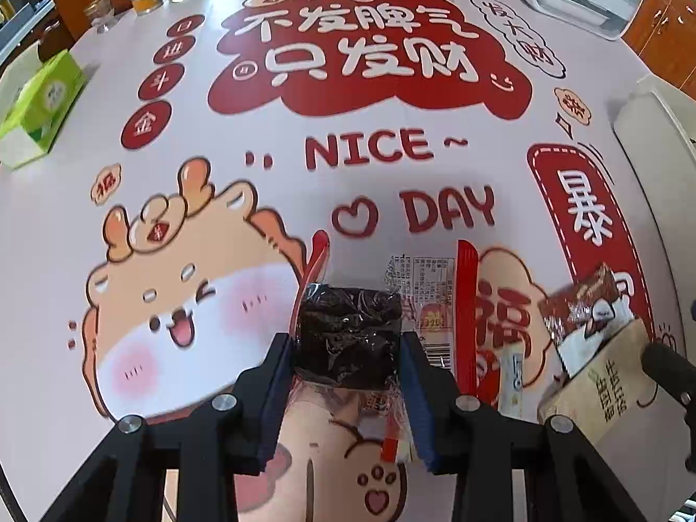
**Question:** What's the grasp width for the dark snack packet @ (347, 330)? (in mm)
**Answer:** 36 mm wide.

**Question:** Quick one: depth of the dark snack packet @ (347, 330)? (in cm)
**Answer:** 11.0 cm.

